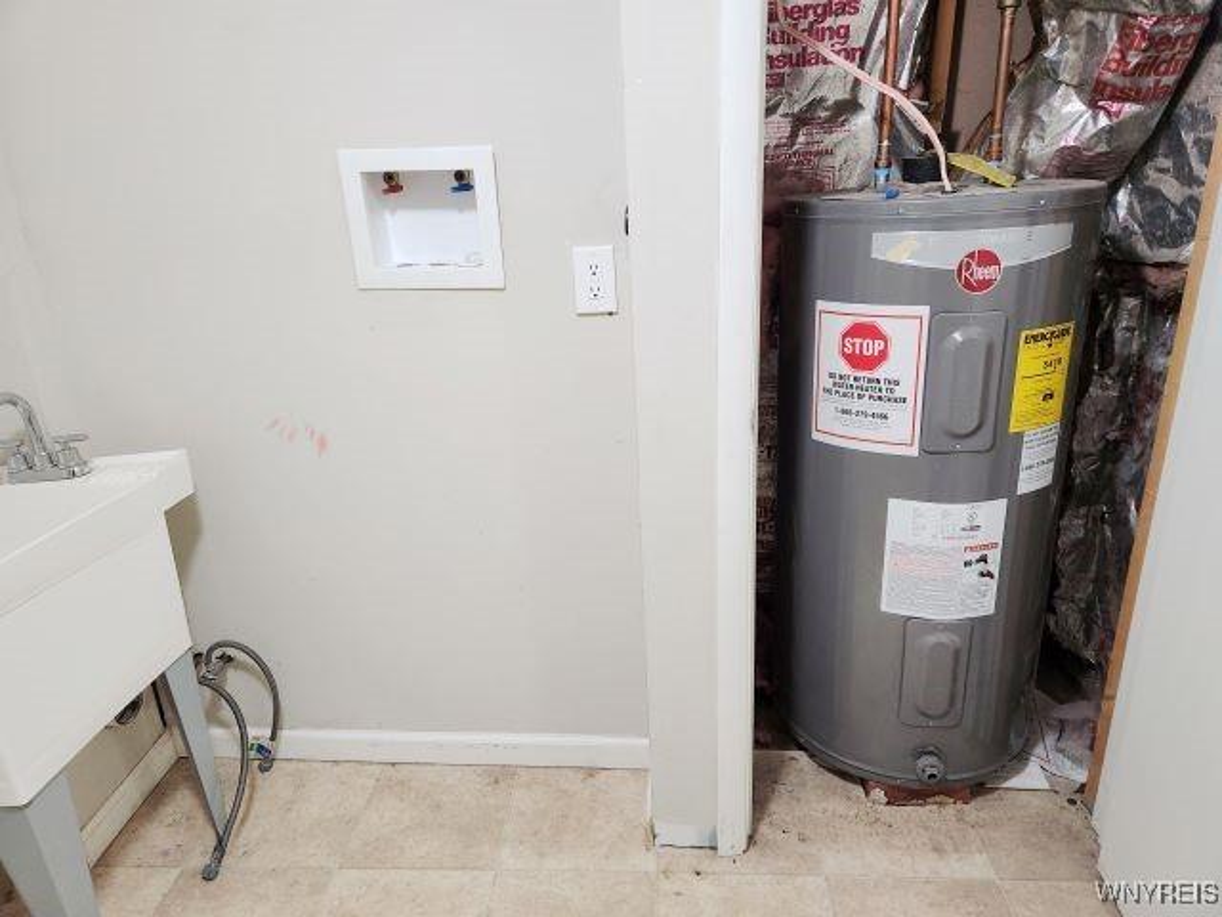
the recessed washing machine hookup box_width (feet)	1
the white baseboard trim at (449, 746) size along longest axis (feet)	3
the white label on water heater at (969, 241) overall length (feet)	1
the gray water heater tank tip-to-tip length (feet)	3
